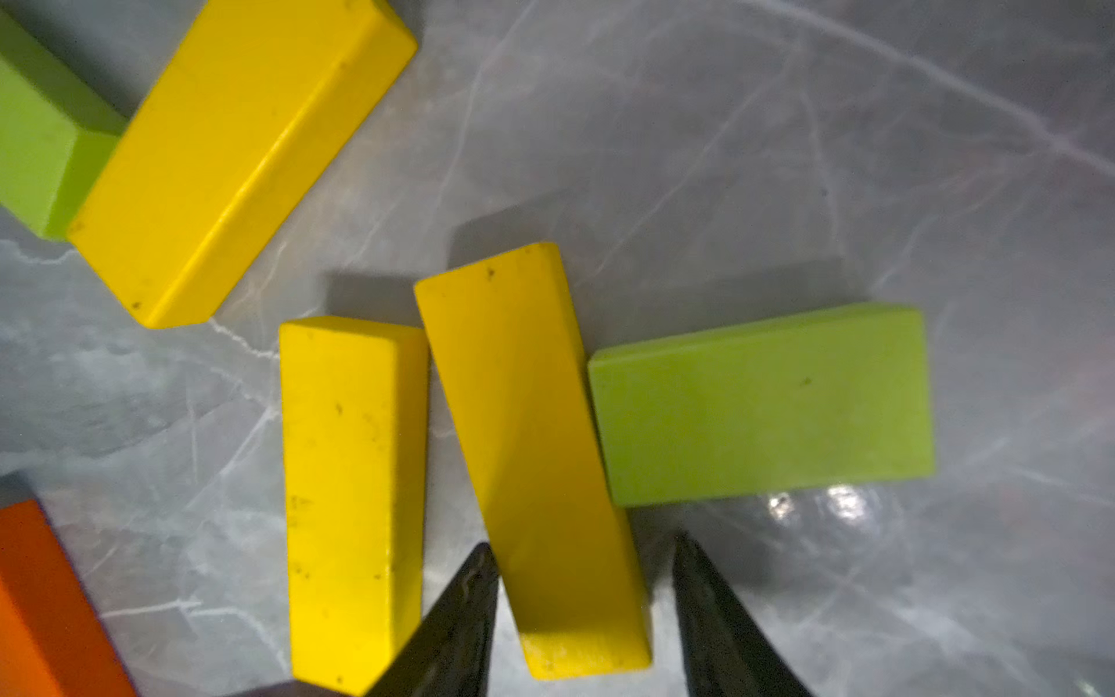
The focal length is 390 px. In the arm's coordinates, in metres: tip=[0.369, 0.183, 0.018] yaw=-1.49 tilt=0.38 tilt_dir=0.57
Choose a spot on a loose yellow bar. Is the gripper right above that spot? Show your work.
Loose yellow bar: at (531, 453)
Where the gripper would land: (574, 564)
Error right in the image ≈ -0.008 m
Error up in the image ≈ 0.030 m
Image right, in the arm's axes = (cos(yaw), sin(yaw)) = (cos(-1.49), sin(-1.49)) = (0.081, -0.997)
Image up, in the arm's axes = (-sin(yaw), cos(yaw)) = (0.997, 0.081)
Move = error right × image right + error up × image up = -0.008 × (0.081, -0.997) + 0.030 × (0.997, 0.081) = (0.029, 0.010) m
Target = tip + move = (0.369, 0.183) + (0.029, 0.010) = (0.398, 0.193) m
Distance to move = √(0.029² + 0.010²) = 0.031 m
Lined up (within 0.02 m)? 0.031 ≥ 0.02, so no
